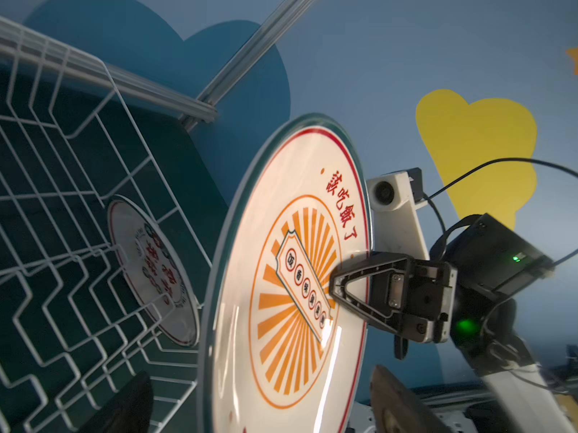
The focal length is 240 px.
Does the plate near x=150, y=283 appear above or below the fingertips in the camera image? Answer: Above
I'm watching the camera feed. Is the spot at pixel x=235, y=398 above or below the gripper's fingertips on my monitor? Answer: Below
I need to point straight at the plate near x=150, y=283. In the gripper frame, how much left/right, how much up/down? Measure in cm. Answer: 14.5 centimeters left; 11.0 centimeters down
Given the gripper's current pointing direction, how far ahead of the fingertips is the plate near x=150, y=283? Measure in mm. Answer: Around 209 millimeters
